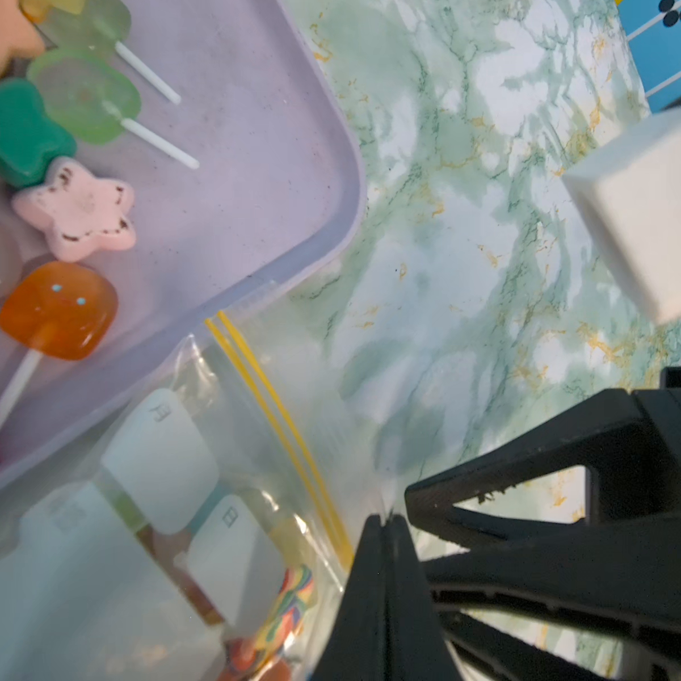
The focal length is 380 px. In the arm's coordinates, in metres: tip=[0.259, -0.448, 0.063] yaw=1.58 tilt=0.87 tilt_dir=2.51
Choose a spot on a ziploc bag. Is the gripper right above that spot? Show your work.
Ziploc bag: pixel (175, 566)
Where the gripper would land: (302, 498)
Offset right in the image ~ -0.044 m
Offset up in the image ~ 0.000 m
Image right, in the arm's axes = (cos(yaw), sin(yaw)) = (cos(1.58), sin(1.58)) = (-0.009, 1.000)
Image up, in the arm's axes = (-sin(yaw), cos(yaw)) = (-1.000, -0.009)
Move = offset right * image right + offset up * image up = -0.044 * (-0.009, 1.000) + 0.000 * (-1.000, -0.009) = (0.000, -0.044) m
Goal = tip + move = (0.259, -0.448) + (0.000, -0.044) = (0.259, -0.492) m
Length of the move = sqrt(0.000**2 + (-0.044)**2) = 0.044 m
Lined up (within 0.02 m)? 0.044 >= 0.02, so no
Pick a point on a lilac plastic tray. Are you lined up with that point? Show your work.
Lilac plastic tray: pixel (243, 223)
Where the gripper would land: (302, 498)
Offset right in the image ~ -0.026 m
Offset up in the image ~ 0.086 m
Image right, in the arm's axes = (cos(yaw), sin(yaw)) = (cos(1.58), sin(1.58)) = (-0.009, 1.000)
Image up, in the arm's axes = (-sin(yaw), cos(yaw)) = (-1.000, -0.009)
Move = offset right * image right + offset up * image up = -0.026 * (-0.009, 1.000) + 0.086 * (-1.000, -0.009) = (-0.086, -0.027) m
Goal = tip + move = (0.259, -0.448) + (-0.086, -0.027) = (0.173, -0.475) m
Length of the move = sqrt((-0.086)**2 + (-0.027)**2) = 0.090 m
Lined up (within 0.02 m)? 0.090 >= 0.02, so no
